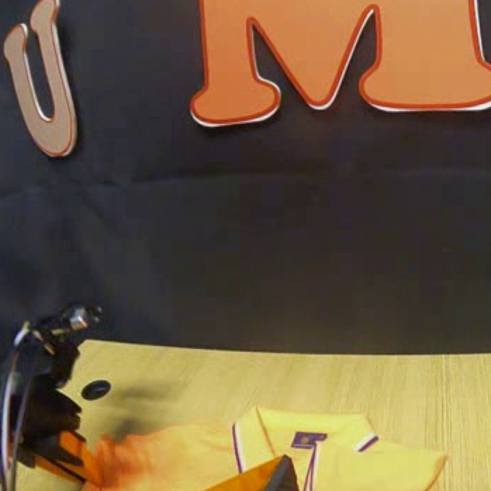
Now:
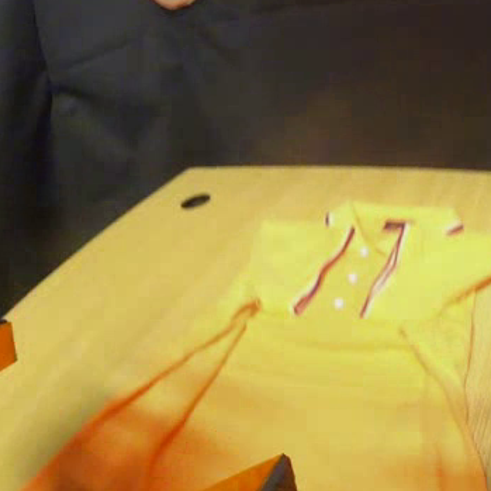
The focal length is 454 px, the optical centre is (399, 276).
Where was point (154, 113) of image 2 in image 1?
[43, 276]
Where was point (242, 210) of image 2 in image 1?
[144, 404]
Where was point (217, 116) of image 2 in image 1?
[106, 287]
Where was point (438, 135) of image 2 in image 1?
[339, 318]
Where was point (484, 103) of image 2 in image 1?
[387, 286]
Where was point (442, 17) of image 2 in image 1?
[337, 194]
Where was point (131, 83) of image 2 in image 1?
[19, 240]
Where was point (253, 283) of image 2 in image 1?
out of view
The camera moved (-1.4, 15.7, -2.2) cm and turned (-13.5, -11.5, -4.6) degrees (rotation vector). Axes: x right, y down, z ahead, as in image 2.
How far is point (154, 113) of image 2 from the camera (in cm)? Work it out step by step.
In image 1: (43, 276)
Lens distortion: too large to triangulate
Estimated depth ≈ 74.7 cm
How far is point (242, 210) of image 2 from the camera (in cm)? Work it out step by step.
In image 1: (144, 404)
Lens distortion: too large to triangulate
Estimated depth ≈ 65.0 cm
